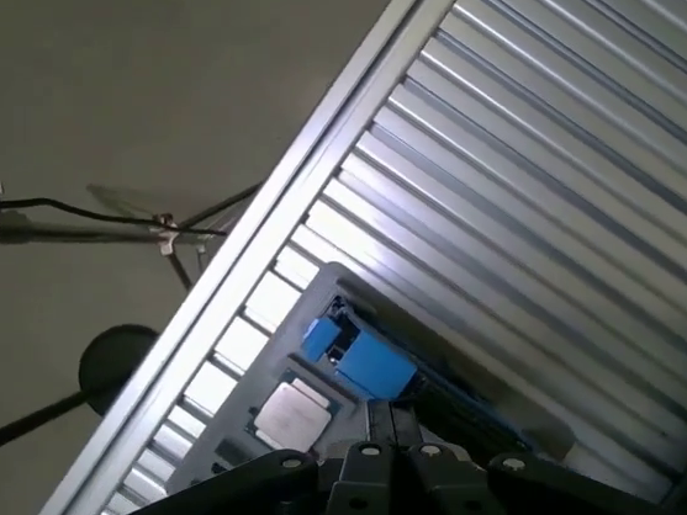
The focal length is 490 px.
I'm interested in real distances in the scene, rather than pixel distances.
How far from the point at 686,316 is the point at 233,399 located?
32.6 cm

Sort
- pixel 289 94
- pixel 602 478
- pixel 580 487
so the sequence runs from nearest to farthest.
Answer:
pixel 580 487
pixel 602 478
pixel 289 94

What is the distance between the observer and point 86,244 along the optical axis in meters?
1.158

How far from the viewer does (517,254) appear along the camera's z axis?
345 mm

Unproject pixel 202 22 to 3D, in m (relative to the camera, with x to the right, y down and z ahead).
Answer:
(-0.332, -0.555, 1.163)

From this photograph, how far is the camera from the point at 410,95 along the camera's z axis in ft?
1.149

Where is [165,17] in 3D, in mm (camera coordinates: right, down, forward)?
(-421, -569, 1167)

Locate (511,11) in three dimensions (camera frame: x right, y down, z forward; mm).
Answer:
(119, -175, 348)

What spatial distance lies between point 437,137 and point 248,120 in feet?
2.904

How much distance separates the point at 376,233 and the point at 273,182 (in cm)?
8.2

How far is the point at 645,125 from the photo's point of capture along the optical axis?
0.344 metres

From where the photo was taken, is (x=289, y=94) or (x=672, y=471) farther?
(x=289, y=94)

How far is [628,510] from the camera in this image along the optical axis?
9.3 cm

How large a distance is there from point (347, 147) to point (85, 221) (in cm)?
102.5

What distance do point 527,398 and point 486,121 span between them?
7.86 inches

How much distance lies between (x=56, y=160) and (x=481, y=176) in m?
1.147

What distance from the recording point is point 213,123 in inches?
45.49

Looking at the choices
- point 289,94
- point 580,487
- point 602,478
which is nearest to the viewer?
point 580,487

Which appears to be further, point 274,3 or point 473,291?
point 274,3

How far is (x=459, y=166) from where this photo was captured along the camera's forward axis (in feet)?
1.141

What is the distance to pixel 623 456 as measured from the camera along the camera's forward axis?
0.341 m

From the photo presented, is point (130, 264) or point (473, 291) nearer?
point (473, 291)

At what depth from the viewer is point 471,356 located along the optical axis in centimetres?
34.4
